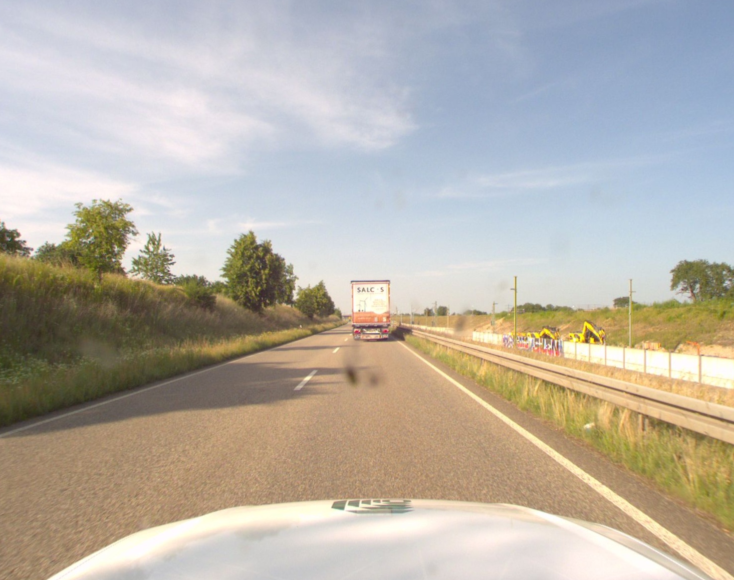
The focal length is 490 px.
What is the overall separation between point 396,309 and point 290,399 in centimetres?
2232

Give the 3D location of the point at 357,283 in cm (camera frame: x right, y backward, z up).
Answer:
(-63, -3166, 36)

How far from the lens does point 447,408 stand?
27.1 feet

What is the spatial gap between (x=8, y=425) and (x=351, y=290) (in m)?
24.3

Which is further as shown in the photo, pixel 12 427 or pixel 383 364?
pixel 383 364

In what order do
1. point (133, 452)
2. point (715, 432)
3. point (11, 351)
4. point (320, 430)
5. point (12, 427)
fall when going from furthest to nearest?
point (11, 351) > point (12, 427) > point (320, 430) > point (133, 452) > point (715, 432)

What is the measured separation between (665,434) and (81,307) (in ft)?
65.8

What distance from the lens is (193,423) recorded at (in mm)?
7292

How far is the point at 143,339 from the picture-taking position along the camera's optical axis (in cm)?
1960

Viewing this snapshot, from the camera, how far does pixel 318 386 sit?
11219mm

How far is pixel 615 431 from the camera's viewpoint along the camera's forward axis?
5571 millimetres

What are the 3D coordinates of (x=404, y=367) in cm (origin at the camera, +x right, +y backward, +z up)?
(117, -1539, -244)

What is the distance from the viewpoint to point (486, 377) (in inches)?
416

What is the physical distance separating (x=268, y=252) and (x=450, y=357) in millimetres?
36553

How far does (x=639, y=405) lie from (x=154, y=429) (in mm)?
6366

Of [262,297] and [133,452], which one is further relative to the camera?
[262,297]

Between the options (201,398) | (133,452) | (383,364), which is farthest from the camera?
(383,364)

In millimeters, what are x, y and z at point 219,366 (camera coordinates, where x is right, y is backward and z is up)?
(-5154, -16799, -2656)

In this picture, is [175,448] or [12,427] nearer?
[175,448]

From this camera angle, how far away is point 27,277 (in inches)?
713

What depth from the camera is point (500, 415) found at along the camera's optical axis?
747 cm

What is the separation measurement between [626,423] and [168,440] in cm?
570

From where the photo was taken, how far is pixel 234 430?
6735mm
